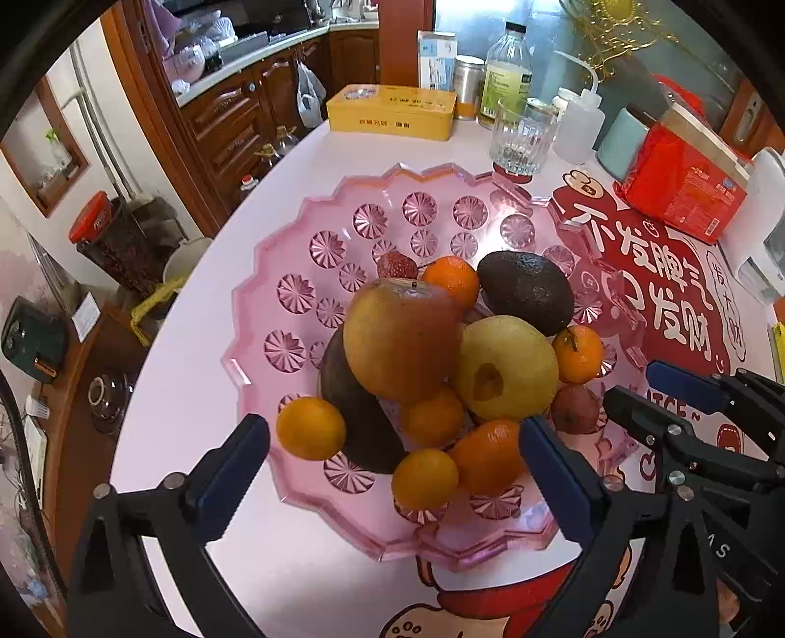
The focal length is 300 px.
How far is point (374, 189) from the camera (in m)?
0.223
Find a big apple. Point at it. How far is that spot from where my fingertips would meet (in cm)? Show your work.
Where the fingertips would meet: at (390, 411), depth ≈ 13.1 cm
Big apple: at (400, 339), depth ≈ 13.9 cm
Ahead = object depth - fingertip depth = 13.9 - 13.1 = 0.8 cm
Right of the fingertips ≈ 0.5 cm
Down from the fingertips ≈ -3.2 cm
Straight-line distance = √(ahead² + right² + down²) = √(0.8² + 0.5² + (-3.2)²) = 3.3 cm
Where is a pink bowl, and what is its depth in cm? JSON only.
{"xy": [274, 319], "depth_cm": 18.4}
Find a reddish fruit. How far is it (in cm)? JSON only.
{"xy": [574, 410], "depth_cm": 15.1}
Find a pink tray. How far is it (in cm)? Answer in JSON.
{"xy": [294, 255], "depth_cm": 20.1}
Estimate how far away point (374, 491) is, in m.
0.144
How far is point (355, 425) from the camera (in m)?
0.154
